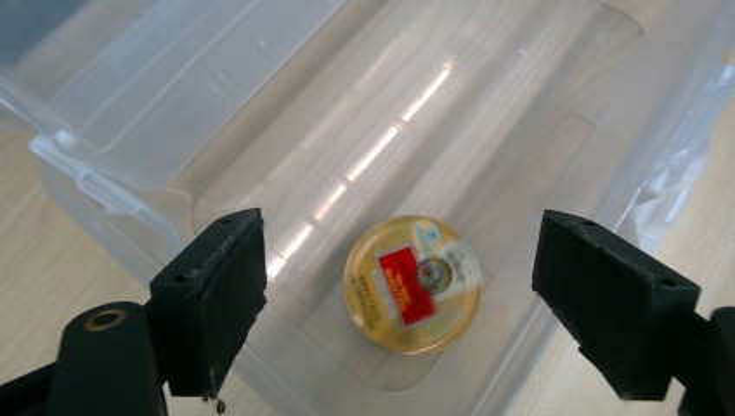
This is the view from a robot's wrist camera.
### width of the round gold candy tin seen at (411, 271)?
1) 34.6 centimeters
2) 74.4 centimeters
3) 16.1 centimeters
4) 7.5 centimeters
4

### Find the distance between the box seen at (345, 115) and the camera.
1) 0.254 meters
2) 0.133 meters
1

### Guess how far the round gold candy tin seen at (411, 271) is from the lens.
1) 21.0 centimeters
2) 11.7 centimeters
1

